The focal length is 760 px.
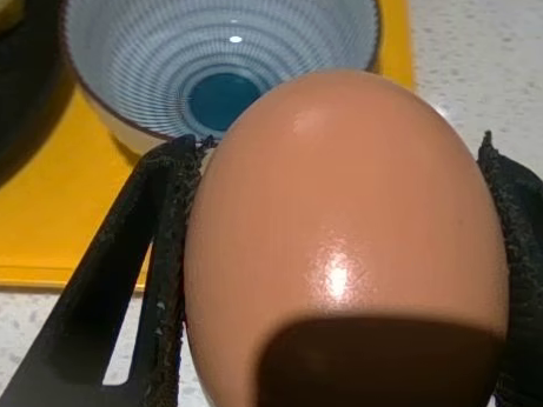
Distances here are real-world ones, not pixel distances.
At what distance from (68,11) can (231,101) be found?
0.244ft

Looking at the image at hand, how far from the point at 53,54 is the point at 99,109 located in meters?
0.075

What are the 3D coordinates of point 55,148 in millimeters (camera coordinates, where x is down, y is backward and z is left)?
(-22, -314, 89)

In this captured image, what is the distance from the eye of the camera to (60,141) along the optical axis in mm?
316

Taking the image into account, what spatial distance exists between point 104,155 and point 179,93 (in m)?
0.040

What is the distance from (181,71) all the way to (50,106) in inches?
2.34

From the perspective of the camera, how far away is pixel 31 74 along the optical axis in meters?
0.312

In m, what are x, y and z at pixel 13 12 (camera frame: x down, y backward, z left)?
(-0.082, -0.324, 0.110)

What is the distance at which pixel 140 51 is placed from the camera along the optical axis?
12.19 inches

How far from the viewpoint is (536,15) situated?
14.26 inches

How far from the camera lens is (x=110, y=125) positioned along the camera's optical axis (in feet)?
0.850

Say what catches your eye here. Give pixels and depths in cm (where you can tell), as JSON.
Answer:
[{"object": "egg", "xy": [345, 281]}, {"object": "striped bowl", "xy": [223, 25], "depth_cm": 31.8}]

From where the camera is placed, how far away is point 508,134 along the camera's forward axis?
1.070 feet

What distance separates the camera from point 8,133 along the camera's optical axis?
29.7 cm

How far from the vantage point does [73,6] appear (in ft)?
0.900
